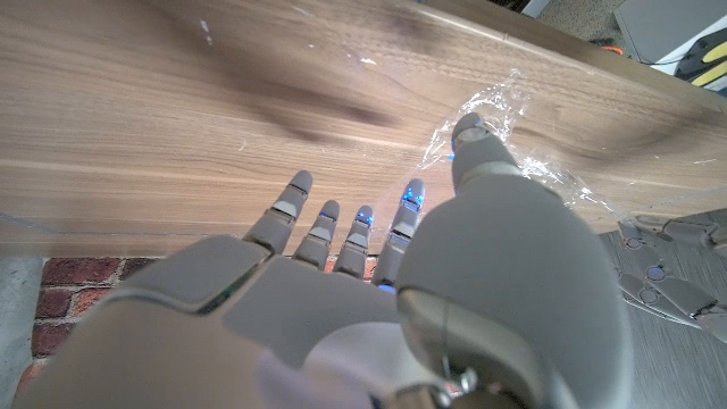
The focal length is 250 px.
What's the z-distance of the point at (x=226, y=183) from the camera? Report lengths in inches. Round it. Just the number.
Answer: 11
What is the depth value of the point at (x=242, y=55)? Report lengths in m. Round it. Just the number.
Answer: 0.14
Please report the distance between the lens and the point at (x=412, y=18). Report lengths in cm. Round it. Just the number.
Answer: 13
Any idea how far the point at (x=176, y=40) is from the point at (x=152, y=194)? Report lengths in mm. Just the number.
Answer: 243
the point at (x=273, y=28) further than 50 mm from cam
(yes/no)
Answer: Yes
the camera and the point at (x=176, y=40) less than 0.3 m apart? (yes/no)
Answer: Yes
